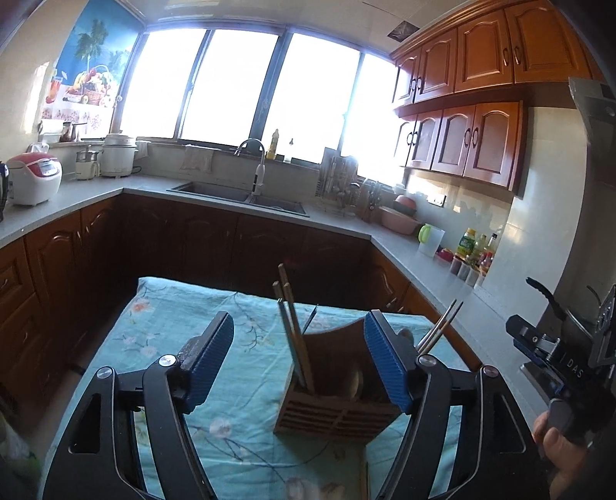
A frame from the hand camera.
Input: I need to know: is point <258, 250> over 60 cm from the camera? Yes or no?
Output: Yes
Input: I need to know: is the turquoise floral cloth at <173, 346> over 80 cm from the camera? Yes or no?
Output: No
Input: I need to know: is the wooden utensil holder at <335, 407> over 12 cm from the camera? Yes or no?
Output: Yes
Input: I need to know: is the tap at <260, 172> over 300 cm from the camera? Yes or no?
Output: No
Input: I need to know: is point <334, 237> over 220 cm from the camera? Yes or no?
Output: No
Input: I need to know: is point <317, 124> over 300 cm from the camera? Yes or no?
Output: No
